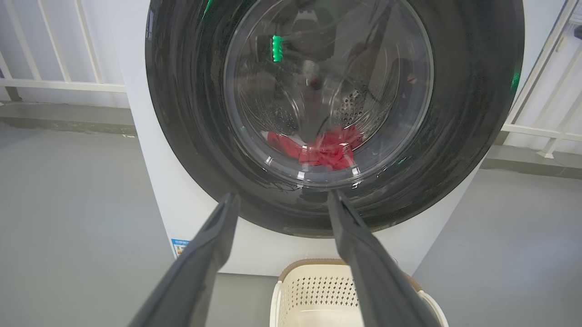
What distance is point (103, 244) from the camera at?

Looks like 0.566 m.

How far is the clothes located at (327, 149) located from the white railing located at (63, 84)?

About 1.262 m.

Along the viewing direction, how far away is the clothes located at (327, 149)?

Depth: 0.422 m.

